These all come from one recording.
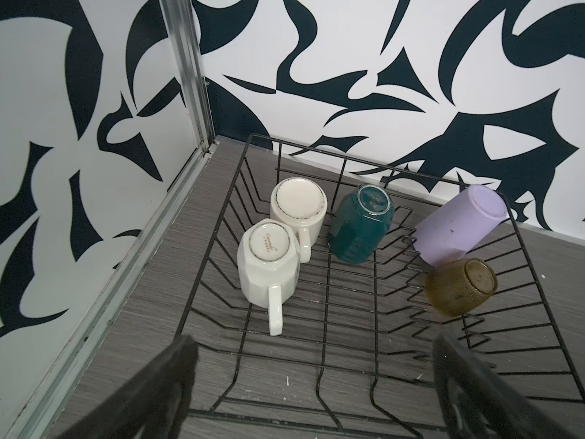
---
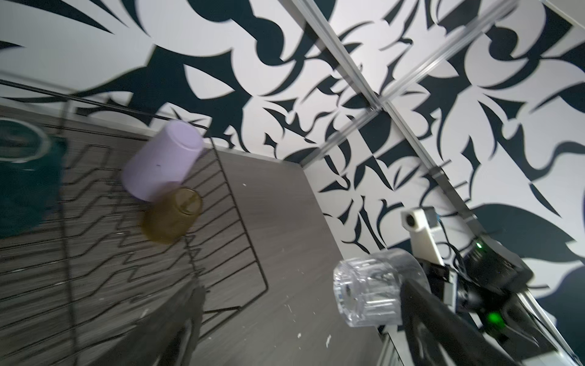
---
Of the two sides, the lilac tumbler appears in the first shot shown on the right.
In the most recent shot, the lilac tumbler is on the left.
